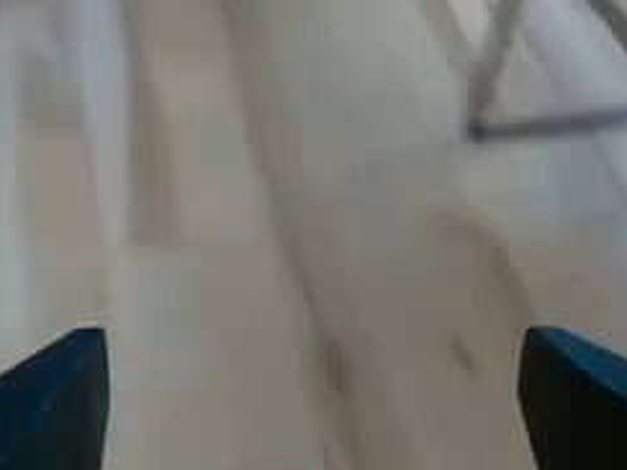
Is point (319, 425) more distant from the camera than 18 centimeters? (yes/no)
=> Yes
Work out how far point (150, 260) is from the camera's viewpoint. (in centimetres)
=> 43.0 centimeters
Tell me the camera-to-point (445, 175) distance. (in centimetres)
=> 50.0 centimeters
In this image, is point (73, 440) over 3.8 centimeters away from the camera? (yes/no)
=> Yes
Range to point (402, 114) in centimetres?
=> 52.8 centimeters
